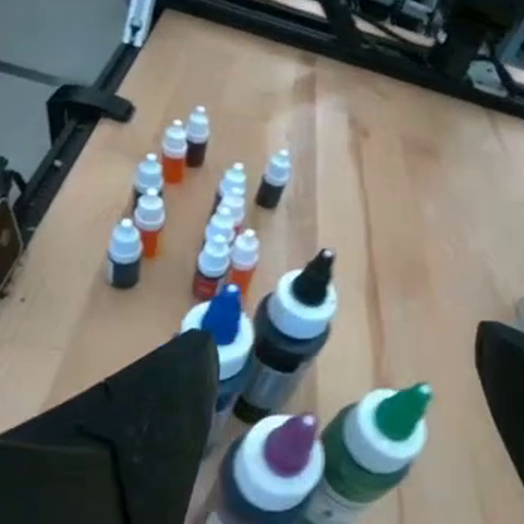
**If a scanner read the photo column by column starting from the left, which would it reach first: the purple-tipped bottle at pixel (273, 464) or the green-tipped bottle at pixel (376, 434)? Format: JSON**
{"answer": "the purple-tipped bottle"}

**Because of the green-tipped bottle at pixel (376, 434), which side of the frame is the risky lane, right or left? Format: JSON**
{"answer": "right"}

